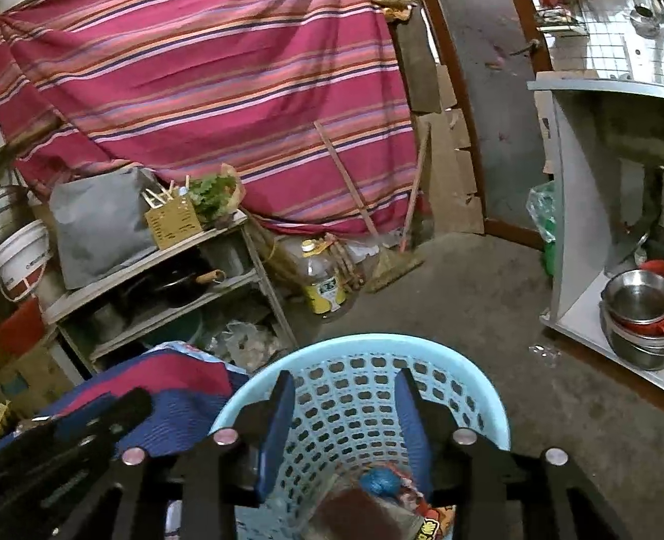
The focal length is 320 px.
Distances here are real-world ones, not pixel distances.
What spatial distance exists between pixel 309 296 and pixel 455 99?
1206 mm

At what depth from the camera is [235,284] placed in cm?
100.5

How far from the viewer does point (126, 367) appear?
406 millimetres

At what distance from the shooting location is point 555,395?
0.660 meters

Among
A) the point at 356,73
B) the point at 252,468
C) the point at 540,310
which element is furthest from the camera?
the point at 356,73

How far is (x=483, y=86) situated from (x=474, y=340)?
1149mm

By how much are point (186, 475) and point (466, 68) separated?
1.688 m

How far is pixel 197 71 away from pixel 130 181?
568 millimetres

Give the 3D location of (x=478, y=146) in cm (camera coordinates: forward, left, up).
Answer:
(139.4, -72.8, 63.4)

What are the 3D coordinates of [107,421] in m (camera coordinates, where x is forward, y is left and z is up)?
(0.114, 0.112, -0.072)

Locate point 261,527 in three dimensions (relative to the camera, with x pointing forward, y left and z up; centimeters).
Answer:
(20.0, 6.3, -21.7)

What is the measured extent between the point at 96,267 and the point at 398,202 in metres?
1.392

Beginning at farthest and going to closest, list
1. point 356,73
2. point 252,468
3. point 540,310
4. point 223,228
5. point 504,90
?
point 356,73 → point 504,90 → point 540,310 → point 223,228 → point 252,468

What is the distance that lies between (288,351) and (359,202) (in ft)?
2.485

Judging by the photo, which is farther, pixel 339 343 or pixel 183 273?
pixel 183 273

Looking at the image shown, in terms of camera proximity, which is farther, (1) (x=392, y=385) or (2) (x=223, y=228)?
(2) (x=223, y=228)

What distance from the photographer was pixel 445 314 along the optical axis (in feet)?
3.748

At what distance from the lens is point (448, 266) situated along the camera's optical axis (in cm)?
144.0

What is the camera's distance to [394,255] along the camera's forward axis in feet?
4.985

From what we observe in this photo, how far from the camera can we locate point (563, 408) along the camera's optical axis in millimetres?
614

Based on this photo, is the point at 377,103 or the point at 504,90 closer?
the point at 504,90

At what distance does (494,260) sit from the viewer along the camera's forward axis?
137.2cm

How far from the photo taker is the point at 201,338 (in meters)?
1.124
